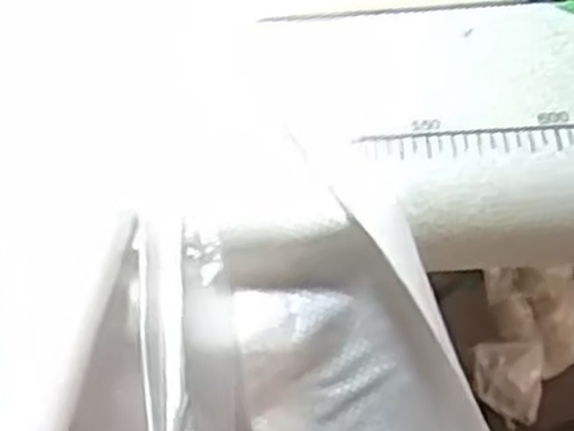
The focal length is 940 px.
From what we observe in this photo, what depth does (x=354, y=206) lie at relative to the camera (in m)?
0.360

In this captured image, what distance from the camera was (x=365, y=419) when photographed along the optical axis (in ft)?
1.251

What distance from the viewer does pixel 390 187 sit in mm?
366

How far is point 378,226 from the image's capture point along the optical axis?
1.163 feet

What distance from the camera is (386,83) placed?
386mm

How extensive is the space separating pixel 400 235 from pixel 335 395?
2.91 inches

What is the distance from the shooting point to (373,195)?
36.3 cm

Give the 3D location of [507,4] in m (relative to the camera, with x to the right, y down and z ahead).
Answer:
(0.092, -0.087, 0.404)

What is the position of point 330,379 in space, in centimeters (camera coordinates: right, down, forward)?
(1.8, 6.7, 38.1)

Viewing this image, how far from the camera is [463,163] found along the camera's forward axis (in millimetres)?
368

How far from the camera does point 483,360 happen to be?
51.7cm

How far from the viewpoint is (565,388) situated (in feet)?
2.711

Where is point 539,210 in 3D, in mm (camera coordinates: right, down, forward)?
(96, -2, 362)
